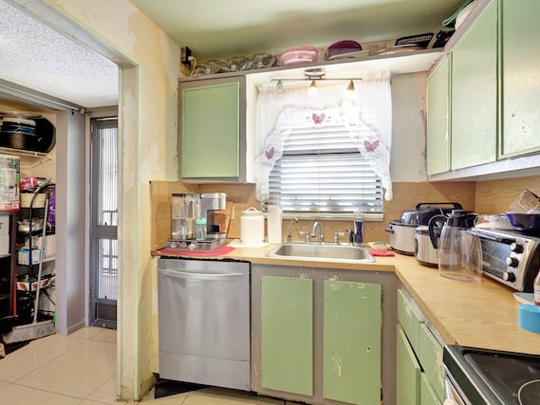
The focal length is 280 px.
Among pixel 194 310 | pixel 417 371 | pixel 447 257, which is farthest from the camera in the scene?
pixel 194 310

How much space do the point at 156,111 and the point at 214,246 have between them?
1076mm

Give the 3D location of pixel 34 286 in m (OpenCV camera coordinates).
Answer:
(-2.31, 0.83, 2.68)

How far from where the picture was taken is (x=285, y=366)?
1.72 metres

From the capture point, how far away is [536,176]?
140 centimetres

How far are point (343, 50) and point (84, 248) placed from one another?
3051mm

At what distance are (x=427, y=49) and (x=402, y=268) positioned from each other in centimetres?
142

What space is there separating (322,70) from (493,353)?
1904 mm

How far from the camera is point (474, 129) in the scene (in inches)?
51.3

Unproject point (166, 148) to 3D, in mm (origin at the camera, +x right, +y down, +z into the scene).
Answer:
(-813, -424, 2161)

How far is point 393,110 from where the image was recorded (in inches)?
85.4

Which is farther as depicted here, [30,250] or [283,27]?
[30,250]

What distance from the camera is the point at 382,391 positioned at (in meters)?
1.58

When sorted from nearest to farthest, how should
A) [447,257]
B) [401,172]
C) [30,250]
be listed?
[447,257] → [401,172] → [30,250]

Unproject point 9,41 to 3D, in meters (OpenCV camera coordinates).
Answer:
(-1.67, -1.03, 1.75)

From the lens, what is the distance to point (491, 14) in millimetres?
1158

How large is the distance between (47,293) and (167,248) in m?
1.90

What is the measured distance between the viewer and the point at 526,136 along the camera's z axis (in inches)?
38.0

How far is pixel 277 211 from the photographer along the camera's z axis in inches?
87.9

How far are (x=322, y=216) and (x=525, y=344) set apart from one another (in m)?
1.56

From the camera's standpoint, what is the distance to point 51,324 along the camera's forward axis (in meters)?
2.70

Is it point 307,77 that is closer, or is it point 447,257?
point 447,257
